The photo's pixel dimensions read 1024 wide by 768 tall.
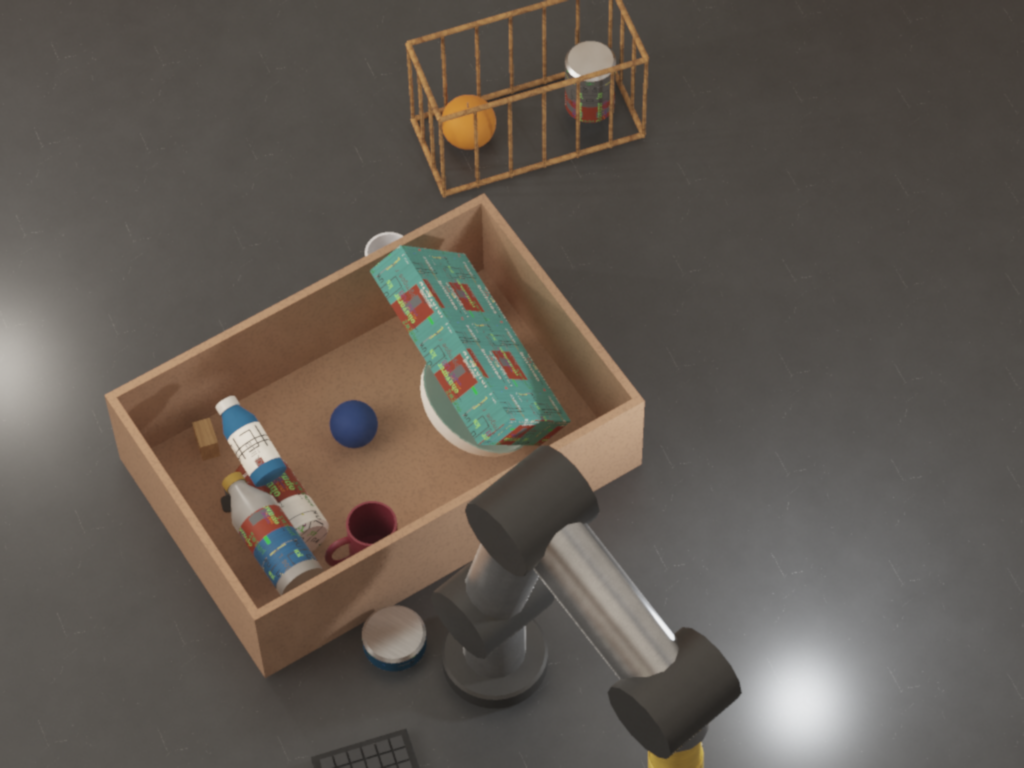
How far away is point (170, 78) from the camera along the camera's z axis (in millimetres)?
4568

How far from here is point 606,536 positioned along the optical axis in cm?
415.9

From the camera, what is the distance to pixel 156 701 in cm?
404.0

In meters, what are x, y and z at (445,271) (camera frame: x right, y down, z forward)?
(-0.090, -0.152, 4.138)

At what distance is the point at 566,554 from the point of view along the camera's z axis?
3.549 meters

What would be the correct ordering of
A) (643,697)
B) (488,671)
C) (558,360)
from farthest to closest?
(558,360) > (488,671) > (643,697)

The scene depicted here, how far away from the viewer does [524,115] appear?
452.5 cm

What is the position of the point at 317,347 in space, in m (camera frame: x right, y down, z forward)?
(-0.272, -0.051, 4.284)

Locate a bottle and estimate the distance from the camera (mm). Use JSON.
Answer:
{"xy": [270, 535], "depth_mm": 4016}

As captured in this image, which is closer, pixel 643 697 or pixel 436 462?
pixel 643 697

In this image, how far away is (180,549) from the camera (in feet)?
13.632

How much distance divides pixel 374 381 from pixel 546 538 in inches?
31.66

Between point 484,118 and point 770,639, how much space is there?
0.900m

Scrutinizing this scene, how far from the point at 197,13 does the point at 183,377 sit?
2.421 feet

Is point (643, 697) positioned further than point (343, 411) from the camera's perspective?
No

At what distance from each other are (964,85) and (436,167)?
2.610 ft

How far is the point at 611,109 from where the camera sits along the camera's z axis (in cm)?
441.1

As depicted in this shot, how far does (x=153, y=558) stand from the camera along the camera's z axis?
163.38 inches
